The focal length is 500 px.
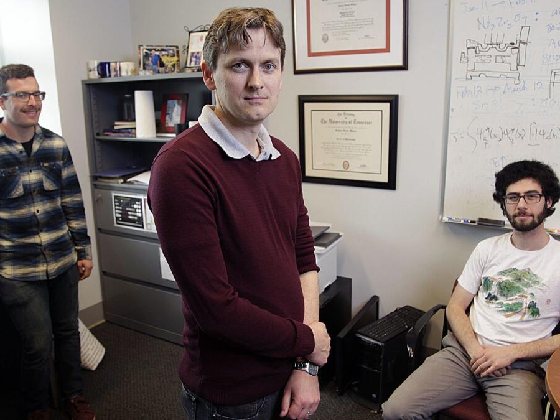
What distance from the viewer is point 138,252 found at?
2980mm

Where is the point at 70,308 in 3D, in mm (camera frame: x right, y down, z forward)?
(-978, 458, 2314)

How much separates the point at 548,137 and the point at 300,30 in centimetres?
131

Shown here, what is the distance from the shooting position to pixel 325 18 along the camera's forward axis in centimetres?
257

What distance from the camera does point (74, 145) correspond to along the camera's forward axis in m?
2.97

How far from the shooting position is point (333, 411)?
2.40m

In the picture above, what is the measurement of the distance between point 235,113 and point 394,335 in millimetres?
1590

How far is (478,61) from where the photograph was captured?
2.24m

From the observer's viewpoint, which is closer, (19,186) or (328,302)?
(19,186)

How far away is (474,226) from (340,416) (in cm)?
109

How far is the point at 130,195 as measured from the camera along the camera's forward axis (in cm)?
290

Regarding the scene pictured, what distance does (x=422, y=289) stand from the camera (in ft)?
8.61

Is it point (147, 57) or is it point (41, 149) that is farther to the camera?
point (147, 57)

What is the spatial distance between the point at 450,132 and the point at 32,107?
184 cm

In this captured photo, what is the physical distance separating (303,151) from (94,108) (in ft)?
4.32

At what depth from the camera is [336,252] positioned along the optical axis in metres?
2.74

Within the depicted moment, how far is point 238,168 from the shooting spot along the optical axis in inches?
43.9

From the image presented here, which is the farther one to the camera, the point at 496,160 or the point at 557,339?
the point at 496,160

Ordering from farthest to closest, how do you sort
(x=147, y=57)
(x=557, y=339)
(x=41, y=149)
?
(x=147, y=57) > (x=41, y=149) > (x=557, y=339)

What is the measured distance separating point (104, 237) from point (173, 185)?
2333 millimetres

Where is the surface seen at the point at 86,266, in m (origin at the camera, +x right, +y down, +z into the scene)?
(-0.90, 0.26, 2.33)

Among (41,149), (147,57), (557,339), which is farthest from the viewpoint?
(147,57)

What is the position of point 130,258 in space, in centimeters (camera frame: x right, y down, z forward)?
(-91, 30, 303)
